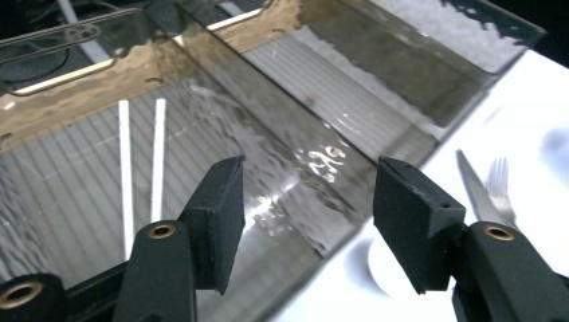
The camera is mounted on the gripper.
Query: In terms of distance to the camera, which is greater: the surface at x=90, y=173 or the surface at x=279, y=47?
Result: The surface at x=279, y=47.
Query: Guess how far the surface at x=47, y=109 is from the lens. Report lengths in centimetres.
Result: Around 25.4 cm.
Query: Estimate how far from the lens the surface at x=310, y=262 is. Report lengths in centimetres.
Result: Around 22.2 cm.
Query: Report the depth value at the surface at x=39, y=197. Report lengths in centimetres.
Result: Around 22.2 cm.
Query: Tell me the distance between the surface at x=90, y=173 and the surface at x=39, y=197. Report lengths in centimetres.
Result: Around 3.7 cm.
Query: Camera-to-surface at x=261, y=275 range? Report lengths in centimetres.
Result: Around 21.2 cm.
Query: How much distance separates the camera from the surface at x=234, y=118? Report lengths in centimetres.
Result: Around 22.7 cm.
Query: Distance from the surface at x=279, y=47 to the surface at x=310, y=262? Report lengths in centimetres.
Result: Around 27.0 cm.
